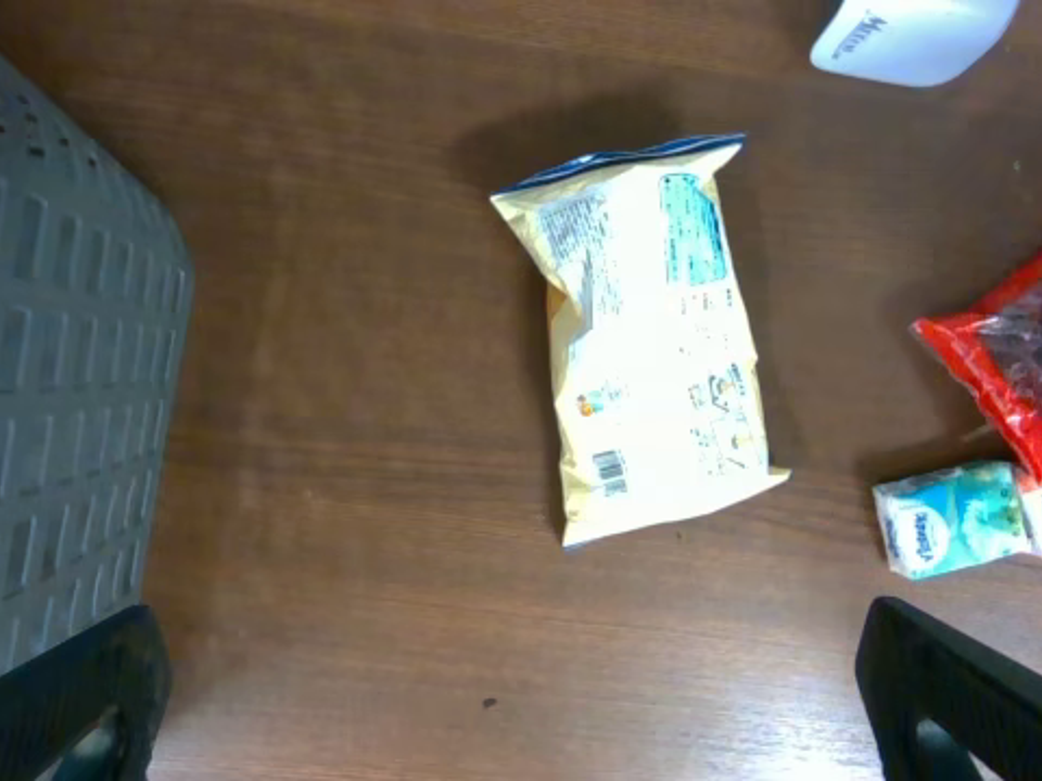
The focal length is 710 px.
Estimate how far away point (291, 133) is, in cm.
41.1
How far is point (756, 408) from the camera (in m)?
0.394
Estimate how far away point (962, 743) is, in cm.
7.4
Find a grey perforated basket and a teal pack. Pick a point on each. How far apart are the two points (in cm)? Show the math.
Grey perforated basket: pixel (11, 291), depth ≈ 21.8 cm
Teal pack: pixel (954, 508), depth ≈ 39.7 cm
Offset in the image plane ≈ 41.7 cm
Depth offset = 39.7 − 21.8 = 17.9 cm
Distance = √(offset in the image plane² + depth offset²) = √(41.7² + 17.9²) = 45.4 cm
